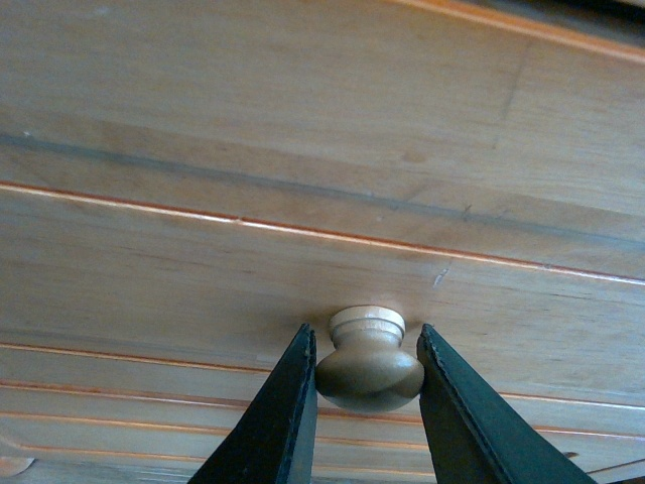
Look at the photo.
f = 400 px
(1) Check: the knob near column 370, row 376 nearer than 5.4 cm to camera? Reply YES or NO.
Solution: NO.
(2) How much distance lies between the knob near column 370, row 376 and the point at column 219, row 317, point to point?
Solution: I get 3.8 cm.
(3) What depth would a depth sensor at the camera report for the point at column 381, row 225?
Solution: That's 7.1 cm.
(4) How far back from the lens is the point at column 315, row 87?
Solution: Looks like 5.1 cm.
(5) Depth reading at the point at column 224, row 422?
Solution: It's roughly 17.2 cm from the lens.
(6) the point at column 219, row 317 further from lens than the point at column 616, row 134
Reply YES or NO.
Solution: YES.
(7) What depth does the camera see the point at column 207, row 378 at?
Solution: Approximately 12.9 cm.
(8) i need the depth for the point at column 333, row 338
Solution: Somewhere near 9.4 cm.
